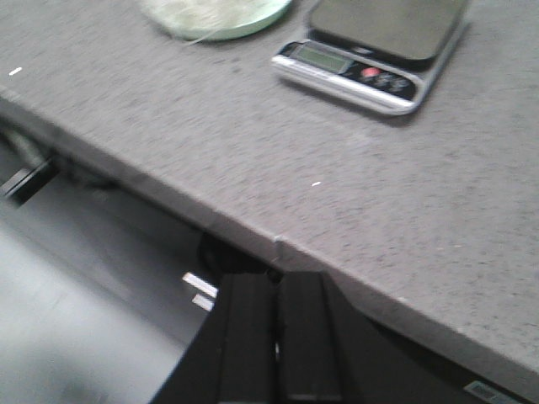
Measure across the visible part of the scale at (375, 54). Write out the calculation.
Physical size ~ 17.2 cm
Opposite edges: (273, 57), (448, 57)
Size in pixels = 448 - 273 = 175 px
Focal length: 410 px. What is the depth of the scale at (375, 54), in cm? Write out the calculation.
Distance = focal length * physical size / size in pixels = 410 * 17.2 / 175 = 40.3 cm
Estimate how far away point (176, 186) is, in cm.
34.5
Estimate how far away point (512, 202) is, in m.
0.330
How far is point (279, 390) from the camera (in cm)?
7.4
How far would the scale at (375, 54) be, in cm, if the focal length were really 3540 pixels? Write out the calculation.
Distance = focal length * physical size / size in pixels = 3540 * 17.2 / 175 = 347.9 cm
